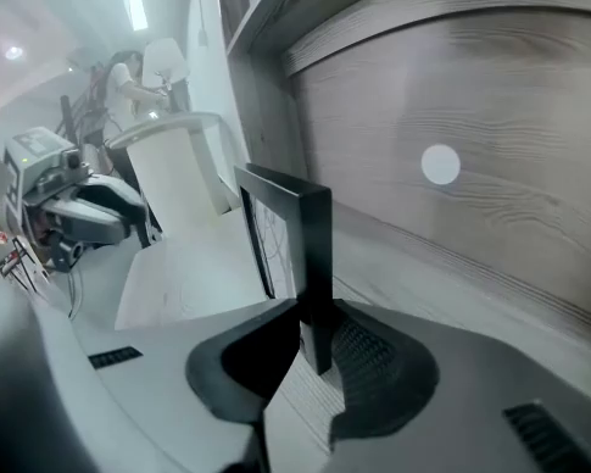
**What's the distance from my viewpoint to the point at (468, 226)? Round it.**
0.17 meters

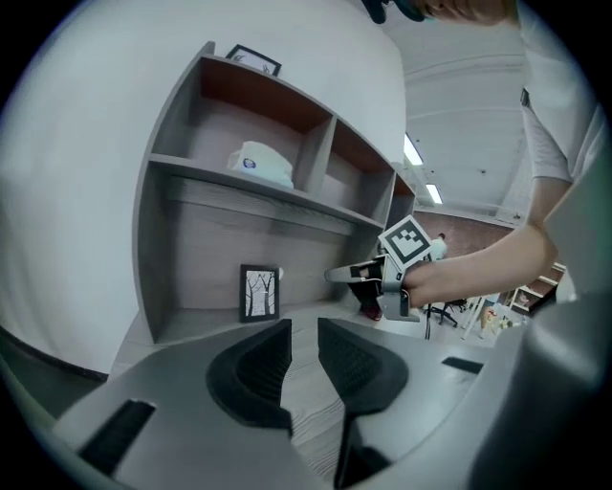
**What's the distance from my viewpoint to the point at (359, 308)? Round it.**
0.52 meters

